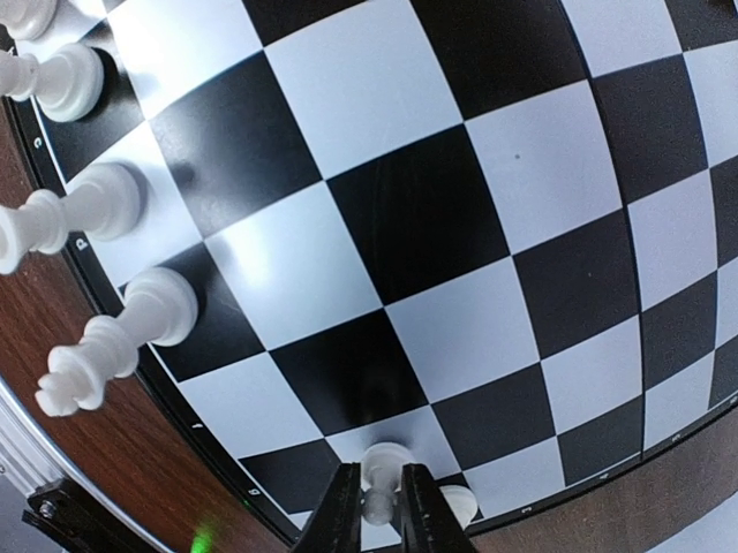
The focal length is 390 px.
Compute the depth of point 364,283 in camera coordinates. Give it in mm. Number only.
88
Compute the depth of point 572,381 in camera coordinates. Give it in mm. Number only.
98
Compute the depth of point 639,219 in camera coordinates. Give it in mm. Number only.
82
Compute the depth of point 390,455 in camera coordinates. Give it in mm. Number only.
99
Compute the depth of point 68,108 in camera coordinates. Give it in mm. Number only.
66
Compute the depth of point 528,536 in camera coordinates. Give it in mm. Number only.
151
